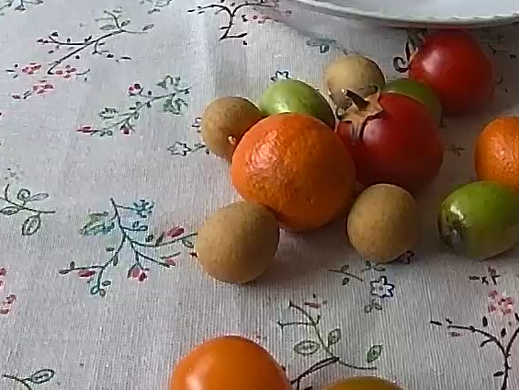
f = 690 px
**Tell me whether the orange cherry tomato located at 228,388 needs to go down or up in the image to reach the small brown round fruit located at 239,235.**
up

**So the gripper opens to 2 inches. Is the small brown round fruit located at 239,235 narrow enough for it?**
yes

